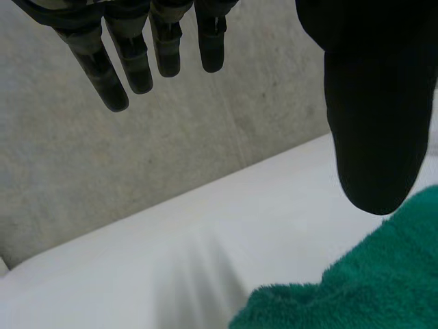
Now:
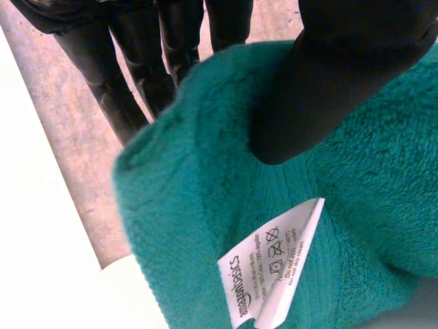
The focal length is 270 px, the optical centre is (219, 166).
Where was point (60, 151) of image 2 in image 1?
out of view
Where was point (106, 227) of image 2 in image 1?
[11, 223]
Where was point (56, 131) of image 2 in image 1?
out of view
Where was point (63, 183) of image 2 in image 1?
out of view
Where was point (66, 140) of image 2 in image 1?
out of view
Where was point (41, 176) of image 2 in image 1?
out of view
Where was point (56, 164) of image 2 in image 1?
out of view
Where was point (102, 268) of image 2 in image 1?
[11, 269]
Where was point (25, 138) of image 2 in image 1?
out of view
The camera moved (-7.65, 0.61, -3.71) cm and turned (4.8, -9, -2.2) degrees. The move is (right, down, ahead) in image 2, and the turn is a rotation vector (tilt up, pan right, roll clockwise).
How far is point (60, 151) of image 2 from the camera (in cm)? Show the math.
In image 1: out of view, so can't triangulate
Estimated depth ≈ 62.0 cm
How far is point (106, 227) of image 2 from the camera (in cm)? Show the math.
In image 1: (11, 223)
Lens distortion: small
Corrected for the turn = (11, 223) rotated by (-4.8, 9, 2.2) degrees = (66, 233)
Disparity in x = 66 − 106 = -40 px
Pixels from centre = 66 − 219 = -153 px
Depth = (focal length × move right − pixels from centre × move ahead) / disparity = (270 × (-7.65) − (-153) × (-3.71)) / (-40) = (-2065.5 − 567.63) / (-40) = -2633.13 / (-40) = 65.8 cm
